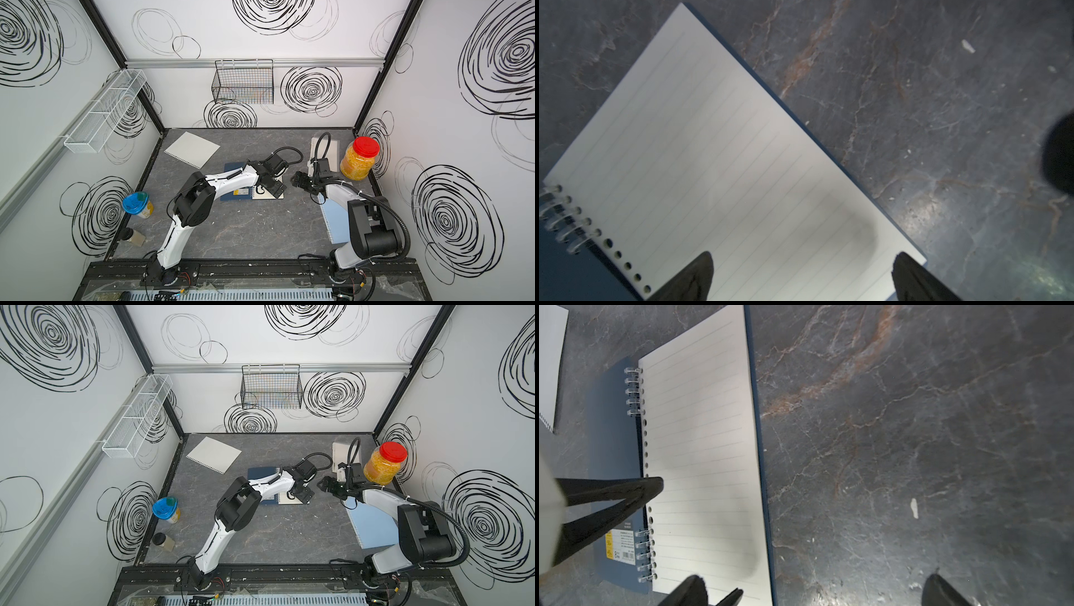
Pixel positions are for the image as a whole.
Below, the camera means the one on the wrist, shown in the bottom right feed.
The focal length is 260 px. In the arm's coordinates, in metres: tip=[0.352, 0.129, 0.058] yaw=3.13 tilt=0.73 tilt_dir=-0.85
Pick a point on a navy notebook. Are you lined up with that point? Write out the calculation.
Navy notebook: pixel (616, 450)
Spot straight below the gripper: (864, 546)
Error right in the picture ≈ -0.289 m
Error up in the picture ≈ 0.049 m
Picture right, in the arm's axes = (cos(yaw), sin(yaw)) = (cos(3.13), sin(3.13)) = (-1.000, 0.012)
Picture up, in the arm's axes = (-sin(yaw), cos(yaw)) = (-0.012, -1.000)
Move = error right × picture right + error up × picture up = -0.289 × (-1.000, 0.012) + 0.049 × (-0.012, -1.000) = (0.288, -0.052) m
New position = tip + move = (0.352, 0.129) + (0.288, -0.052) = (0.640, 0.077) m
Length of the move = √(0.288² + (-0.052)²) = 0.293 m
Lined up (within 0.02 m)? 0.293 ≥ 0.02, so no
